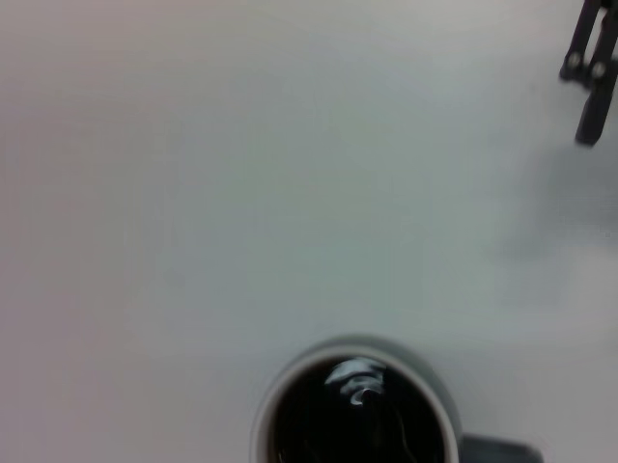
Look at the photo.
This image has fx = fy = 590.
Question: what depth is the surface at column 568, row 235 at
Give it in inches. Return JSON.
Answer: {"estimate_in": 12.2}

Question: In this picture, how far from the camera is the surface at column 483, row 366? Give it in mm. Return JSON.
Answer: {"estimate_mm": 303}

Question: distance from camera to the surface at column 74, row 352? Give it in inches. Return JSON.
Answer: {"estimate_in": 13.5}

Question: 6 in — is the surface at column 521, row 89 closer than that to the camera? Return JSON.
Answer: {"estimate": false}

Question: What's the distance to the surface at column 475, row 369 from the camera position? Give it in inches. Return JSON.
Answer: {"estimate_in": 12.0}

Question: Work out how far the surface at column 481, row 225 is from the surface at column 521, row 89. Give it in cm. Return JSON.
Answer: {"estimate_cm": 8.1}

